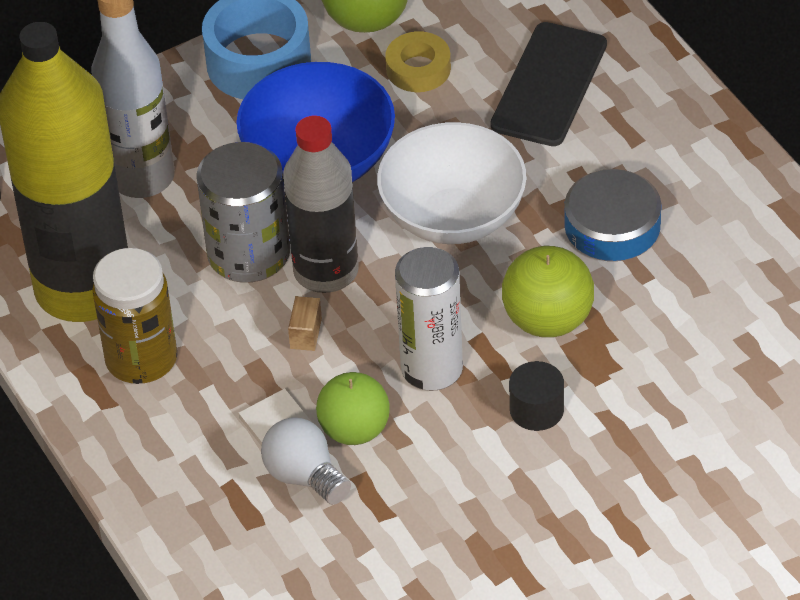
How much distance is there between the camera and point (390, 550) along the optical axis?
2.582 metres

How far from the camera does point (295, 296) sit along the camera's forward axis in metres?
2.722

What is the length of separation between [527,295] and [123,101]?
1.294 ft

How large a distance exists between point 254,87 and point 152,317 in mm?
304

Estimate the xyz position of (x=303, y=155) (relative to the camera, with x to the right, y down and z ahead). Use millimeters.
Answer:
(-81, -122, 2652)

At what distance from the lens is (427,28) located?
296.5 cm

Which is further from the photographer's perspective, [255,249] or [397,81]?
[397,81]

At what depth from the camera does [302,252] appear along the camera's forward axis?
107.42 inches

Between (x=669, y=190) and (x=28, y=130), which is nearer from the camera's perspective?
(x=28, y=130)

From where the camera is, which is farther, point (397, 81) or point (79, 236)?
point (397, 81)

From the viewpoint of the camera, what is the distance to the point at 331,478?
258.3cm

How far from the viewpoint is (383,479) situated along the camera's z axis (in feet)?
8.625

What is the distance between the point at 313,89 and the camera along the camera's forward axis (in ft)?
9.444

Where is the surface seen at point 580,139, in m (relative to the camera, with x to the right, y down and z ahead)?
(0.164, -0.146, 2.866)

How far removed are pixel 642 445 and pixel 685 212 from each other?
263 millimetres

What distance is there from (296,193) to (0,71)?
142.4 cm

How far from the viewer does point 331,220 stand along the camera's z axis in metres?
2.691
